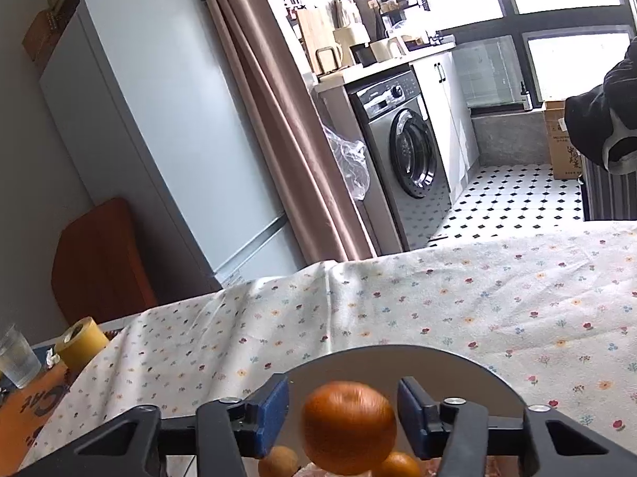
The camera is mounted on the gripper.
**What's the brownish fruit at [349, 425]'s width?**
3.1 cm

